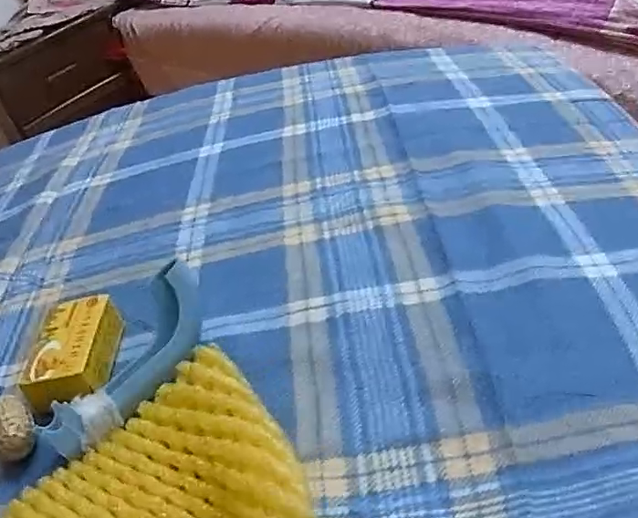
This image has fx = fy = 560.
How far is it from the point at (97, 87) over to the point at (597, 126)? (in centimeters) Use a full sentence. Going straight from the point at (97, 87) to the point at (597, 126) covers 163.6 cm.
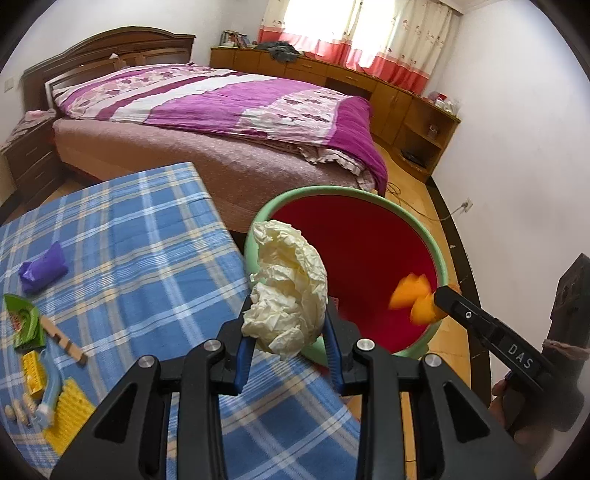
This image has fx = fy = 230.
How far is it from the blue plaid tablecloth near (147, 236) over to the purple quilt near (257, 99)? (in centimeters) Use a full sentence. Going straight from the blue plaid tablecloth near (147, 236) to the purple quilt near (257, 99) covers 96.1 cm.
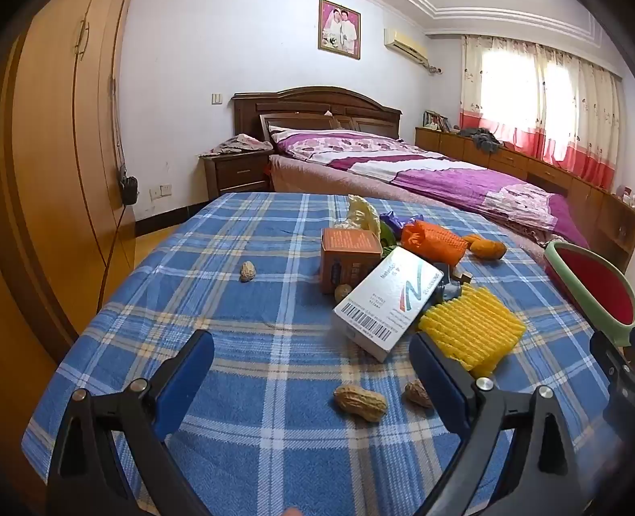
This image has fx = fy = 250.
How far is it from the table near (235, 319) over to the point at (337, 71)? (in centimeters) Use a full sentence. Going straight from the table near (235, 319) to the point at (337, 71) covers 269.5 cm.
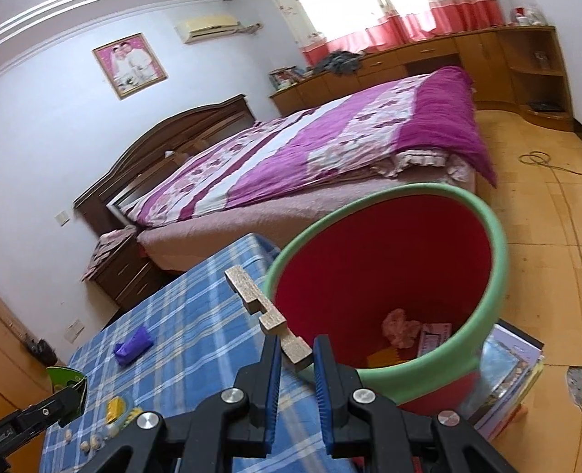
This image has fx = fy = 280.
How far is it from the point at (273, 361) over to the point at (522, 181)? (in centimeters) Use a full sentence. Going straight from the point at (273, 361) to the point at (522, 181) covers 156.0 cm.
